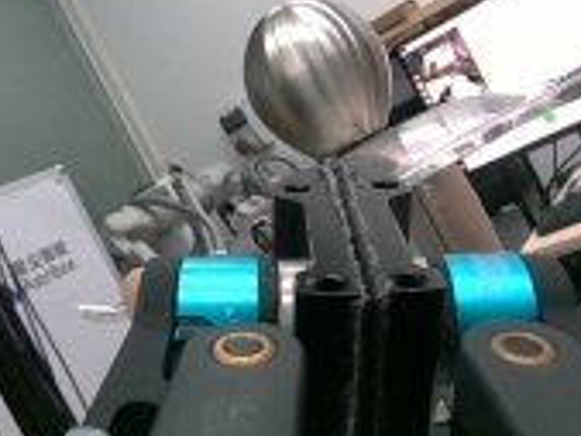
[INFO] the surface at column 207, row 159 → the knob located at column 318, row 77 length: 3.65 meters.
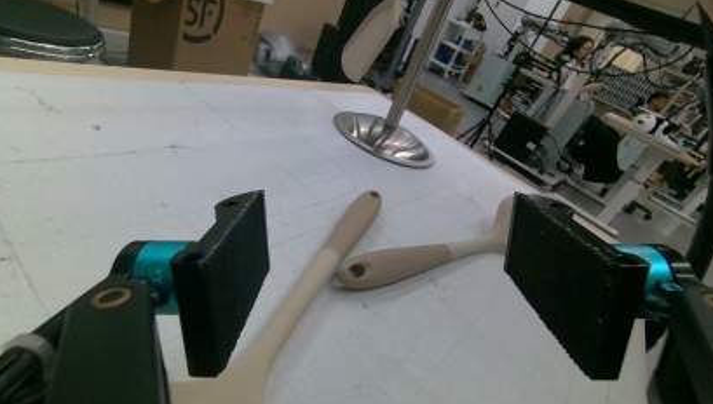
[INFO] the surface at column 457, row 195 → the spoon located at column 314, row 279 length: 0.28 meters.
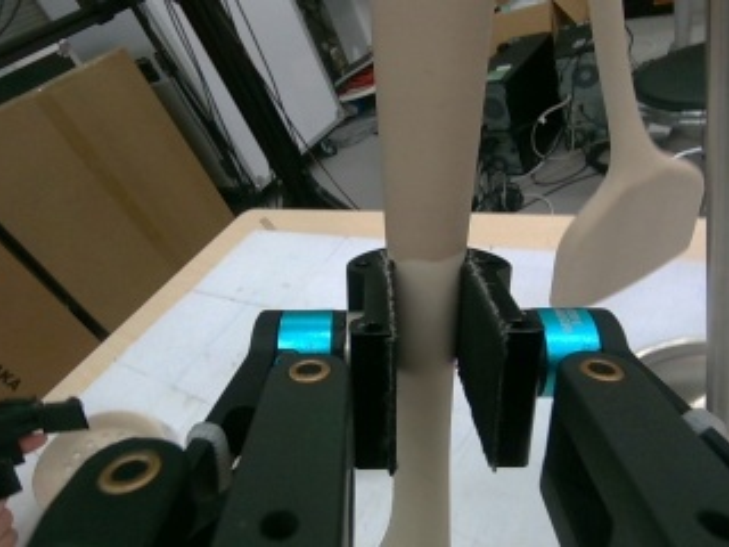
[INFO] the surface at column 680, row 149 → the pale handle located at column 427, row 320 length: 1.56 meters.
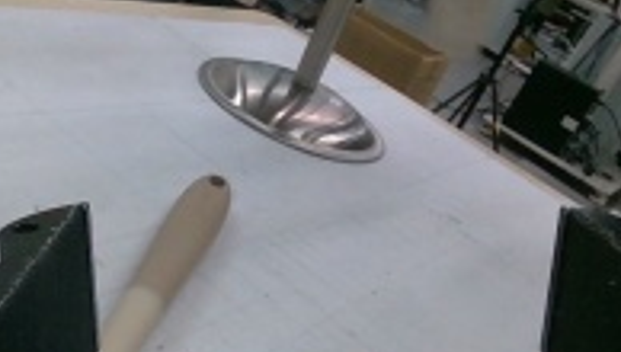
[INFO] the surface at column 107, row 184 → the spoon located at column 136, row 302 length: 0.09 meters.
